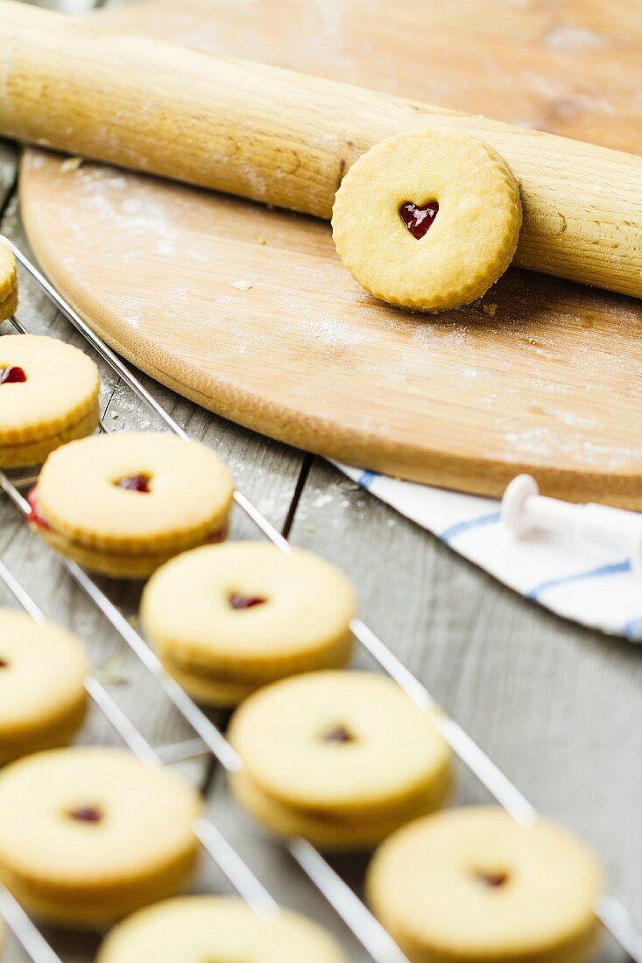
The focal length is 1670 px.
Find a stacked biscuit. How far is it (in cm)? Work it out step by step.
Position in the image: (337, 758)
Edges: (231, 742), (449, 771)
Span in pixels = √((449 - 231)² + (771 - 742)²) = 220 px
Real span ≈ 5.9 cm
Distance = focal length × real span / span in pixels = 1670 × 5.9 / 220 = 44.8 cm
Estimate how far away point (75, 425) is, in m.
0.579
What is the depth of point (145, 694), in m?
0.495
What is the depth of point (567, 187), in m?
0.654
